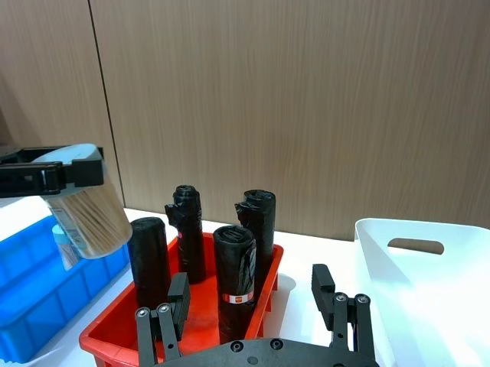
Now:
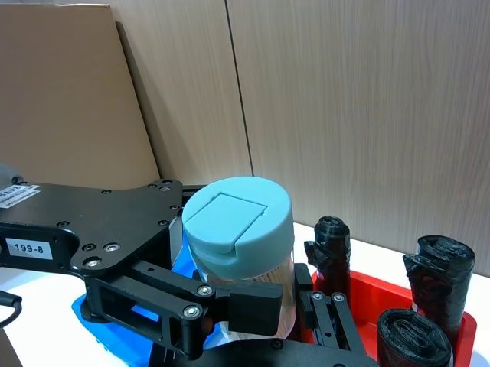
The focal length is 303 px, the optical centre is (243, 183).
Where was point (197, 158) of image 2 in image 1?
hidden
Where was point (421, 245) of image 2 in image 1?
[246, 196]
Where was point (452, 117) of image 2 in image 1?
[269, 119]
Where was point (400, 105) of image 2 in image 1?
[236, 109]
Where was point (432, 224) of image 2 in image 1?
hidden
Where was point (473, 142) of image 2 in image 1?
[282, 136]
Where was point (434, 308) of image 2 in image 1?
[256, 238]
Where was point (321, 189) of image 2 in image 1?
[182, 180]
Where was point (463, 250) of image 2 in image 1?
[269, 195]
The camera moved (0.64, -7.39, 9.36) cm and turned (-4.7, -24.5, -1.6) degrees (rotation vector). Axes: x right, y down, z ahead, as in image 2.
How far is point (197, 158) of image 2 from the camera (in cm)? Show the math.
Match in image 1: hidden, so can't triangulate
Depth by eye ≈ 79.9 cm
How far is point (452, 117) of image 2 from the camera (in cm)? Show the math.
Match in image 1: (269, 119)
Lens distortion: small
Corrected for the turn = (269, 119) rotated by (4.7, 24.5, 1.6) degrees = (419, 83)
Parallax in y = 83 - 117 = -34 px
Pixels from centre = 83 - 183 = -100 px
Depth = (focal length · move down - pixels from centre · move ahead) / parallax = (303 · (-7.39) - (-100) · 9.36) / (-34) = (-2239.17 - (-936)) / (-34) = -1303.17 / (-34) = 38.3 cm
